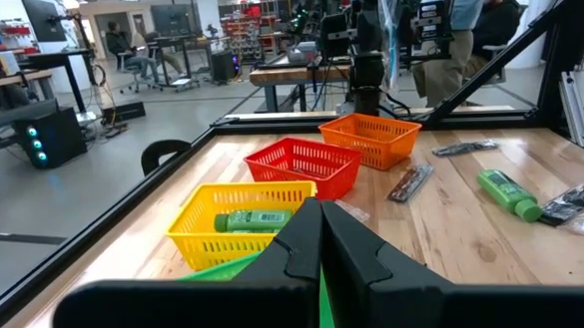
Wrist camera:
> Report the depth value at the spot at (90,253). Answer in a sentence.
In this image, the depth of the spot at (90,253) is roughly 18.8 inches.
> Can you tell how far the spot at (409,13) is from the camera? Answer in a sentence.
Along the camera's viewing axis, the spot at (409,13) is 19.7 inches out.
> I'd like the distance from the camera to the spot at (263,193). Answer in a sentence.
In camera coordinates, the spot at (263,193) has a depth of 19.6 inches.
> Camera-wise, the spot at (444,173) or the spot at (88,250), which is closer? Answer in a sentence.
From the camera's viewpoint, the closer of the spot at (444,173) and the spot at (88,250) is the spot at (88,250).
> Depth of the spot at (23,244) from the viewer? Answer in a sentence.
As far as I can tell, the spot at (23,244) is 79.7 inches from the camera.
> In this picture, how far from the camera is the spot at (303,124)? Answer in a sentence.
As far as I can tell, the spot at (303,124) is 37.4 inches from the camera.
> need distance the spot at (263,193) to the spot at (88,250)
Answer in a sentence.
Measured in 3D, the distance from the spot at (263,193) to the spot at (88,250) is 11.0 inches.
> If I drew a straight line from the spot at (90,253) to the spot at (303,124), how long would it be? Answer in a sentence.
The actual distance between the spot at (90,253) and the spot at (303,124) is close to 24.9 inches.
